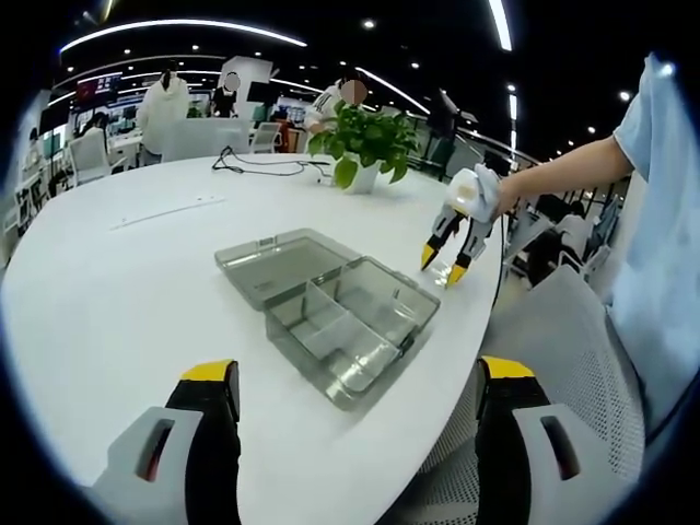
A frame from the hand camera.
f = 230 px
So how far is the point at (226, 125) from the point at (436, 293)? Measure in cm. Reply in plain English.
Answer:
About 119.4 cm apart.
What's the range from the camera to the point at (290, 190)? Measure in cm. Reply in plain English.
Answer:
About 60.4 cm.
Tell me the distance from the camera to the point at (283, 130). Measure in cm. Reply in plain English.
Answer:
Somewhere near 357.1 cm.
